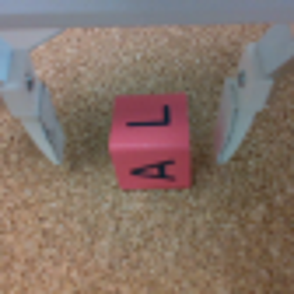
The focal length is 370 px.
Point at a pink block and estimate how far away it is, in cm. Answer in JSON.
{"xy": [148, 141], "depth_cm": 17.0}
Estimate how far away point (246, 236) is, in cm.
17.4
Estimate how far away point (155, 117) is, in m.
0.18
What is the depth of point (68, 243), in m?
0.18
